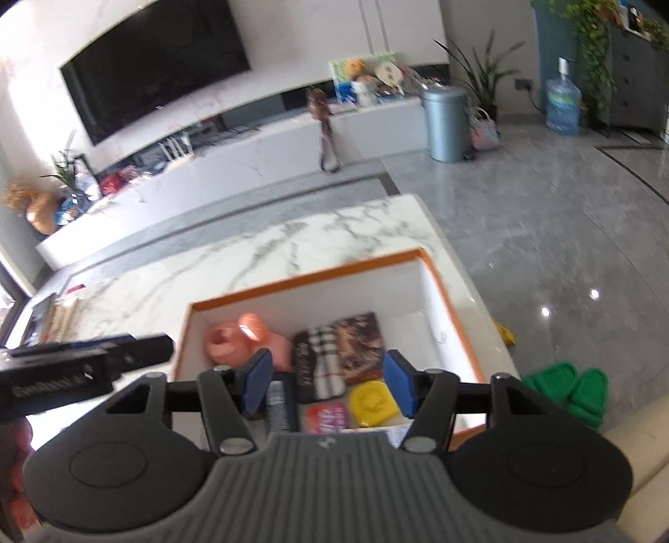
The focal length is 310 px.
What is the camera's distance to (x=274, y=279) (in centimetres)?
54.9

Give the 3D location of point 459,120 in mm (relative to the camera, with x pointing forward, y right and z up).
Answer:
(1366, 673, 832)

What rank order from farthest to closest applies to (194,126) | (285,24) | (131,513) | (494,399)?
(194,126)
(285,24)
(494,399)
(131,513)

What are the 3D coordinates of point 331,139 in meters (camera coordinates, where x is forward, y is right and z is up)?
(1.642, 0.014, 0.799)

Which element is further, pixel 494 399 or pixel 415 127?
pixel 415 127

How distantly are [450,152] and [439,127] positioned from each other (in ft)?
0.51

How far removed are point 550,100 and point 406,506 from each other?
255.8cm

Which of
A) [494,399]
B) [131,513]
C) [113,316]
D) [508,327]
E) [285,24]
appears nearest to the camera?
[131,513]

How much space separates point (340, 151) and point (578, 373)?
1590 mm

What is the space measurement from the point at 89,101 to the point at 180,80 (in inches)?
26.73

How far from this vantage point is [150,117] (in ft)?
5.23

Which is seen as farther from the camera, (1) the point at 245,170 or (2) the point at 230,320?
(1) the point at 245,170

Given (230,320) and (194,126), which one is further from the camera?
(194,126)

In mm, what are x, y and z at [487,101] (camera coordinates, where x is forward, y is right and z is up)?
(1532, 985, 1119)

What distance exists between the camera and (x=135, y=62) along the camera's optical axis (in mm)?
1237

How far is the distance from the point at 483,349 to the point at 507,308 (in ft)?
2.00

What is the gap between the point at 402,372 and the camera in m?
0.10

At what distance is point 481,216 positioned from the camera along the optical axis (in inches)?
46.31

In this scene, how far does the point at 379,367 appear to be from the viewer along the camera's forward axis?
1.154ft

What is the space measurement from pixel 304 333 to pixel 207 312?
132mm

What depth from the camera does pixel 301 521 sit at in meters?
0.04

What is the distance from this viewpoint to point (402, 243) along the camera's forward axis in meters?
0.54

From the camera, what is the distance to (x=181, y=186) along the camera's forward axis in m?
1.72
